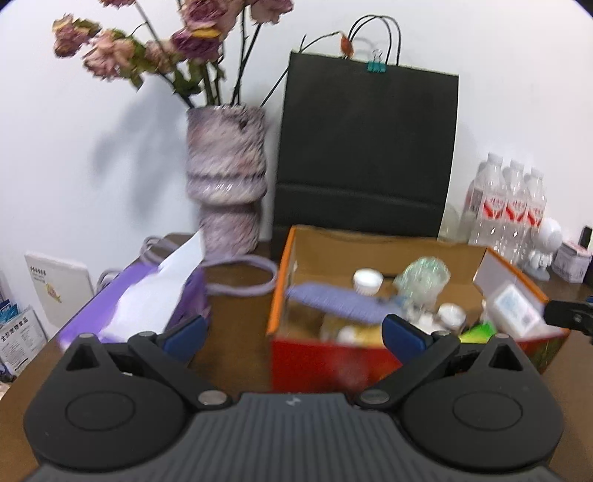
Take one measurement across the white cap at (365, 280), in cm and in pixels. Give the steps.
Actual span ≈ 4.1 cm
Opposite edges: (353, 278), (381, 284)
Span in pixels = √((381 − 353)² + (284 − 278)²) = 29 px
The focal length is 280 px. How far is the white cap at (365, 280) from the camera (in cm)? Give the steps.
Distance = focal length × actual span ÷ span in pixels = 280 × 4.1 ÷ 29 = 39.6 cm
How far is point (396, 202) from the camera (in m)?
0.377
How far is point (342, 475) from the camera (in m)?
0.036
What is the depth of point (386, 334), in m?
0.129
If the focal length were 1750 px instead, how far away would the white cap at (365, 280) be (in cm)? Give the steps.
Distance = focal length × actual span ÷ span in pixels = 1750 × 4.1 ÷ 29 = 247.4 cm
